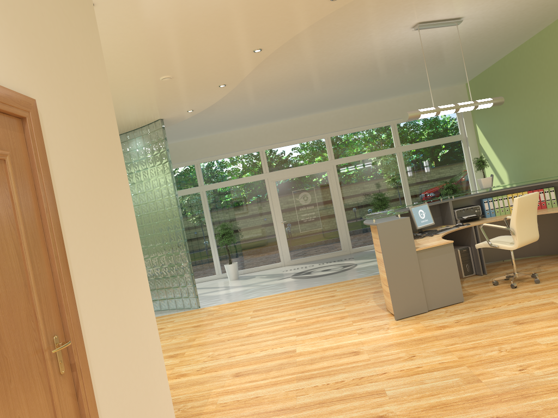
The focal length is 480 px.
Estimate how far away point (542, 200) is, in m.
6.89
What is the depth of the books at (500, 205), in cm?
717.5
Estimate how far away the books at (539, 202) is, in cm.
695.5
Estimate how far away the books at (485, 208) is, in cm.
721.6
